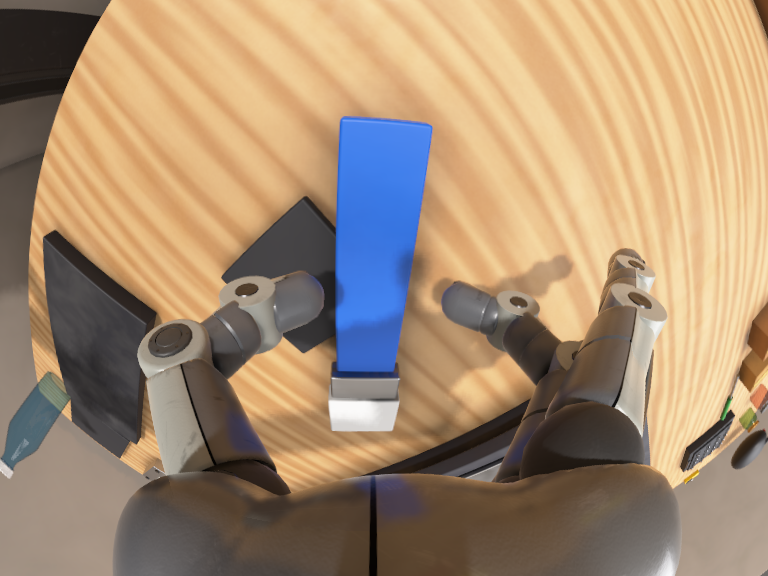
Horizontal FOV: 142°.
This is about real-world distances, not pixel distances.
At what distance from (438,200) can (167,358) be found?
0.167 m

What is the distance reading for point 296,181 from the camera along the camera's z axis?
18.0 cm

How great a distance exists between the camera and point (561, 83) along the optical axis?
143 mm

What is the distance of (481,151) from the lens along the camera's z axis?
170 mm

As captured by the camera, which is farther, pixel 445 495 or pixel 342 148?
pixel 342 148

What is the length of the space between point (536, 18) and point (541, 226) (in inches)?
5.60

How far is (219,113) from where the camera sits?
15.5cm

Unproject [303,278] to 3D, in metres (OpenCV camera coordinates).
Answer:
(-0.036, -0.004, 0.137)

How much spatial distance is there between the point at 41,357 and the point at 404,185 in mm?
660

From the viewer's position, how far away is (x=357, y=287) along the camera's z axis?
0.615ft

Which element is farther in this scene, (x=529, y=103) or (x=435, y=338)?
(x=435, y=338)

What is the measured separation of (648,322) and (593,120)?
16.1 cm

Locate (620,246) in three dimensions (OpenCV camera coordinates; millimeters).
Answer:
(192, -34, 199)

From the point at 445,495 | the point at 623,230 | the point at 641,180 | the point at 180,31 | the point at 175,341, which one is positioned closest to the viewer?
the point at 445,495

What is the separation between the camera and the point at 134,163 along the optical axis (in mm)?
165

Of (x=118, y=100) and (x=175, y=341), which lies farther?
(x=118, y=100)

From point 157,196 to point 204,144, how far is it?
5.9 cm

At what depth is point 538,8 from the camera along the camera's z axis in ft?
0.385

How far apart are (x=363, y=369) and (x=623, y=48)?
12.27 inches

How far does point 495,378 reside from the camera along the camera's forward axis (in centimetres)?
27.0

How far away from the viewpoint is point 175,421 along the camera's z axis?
6.3 cm

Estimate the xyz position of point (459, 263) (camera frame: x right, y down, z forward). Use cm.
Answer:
(5.2, -1.7, 20.9)

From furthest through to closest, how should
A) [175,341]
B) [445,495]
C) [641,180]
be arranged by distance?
1. [641,180]
2. [175,341]
3. [445,495]
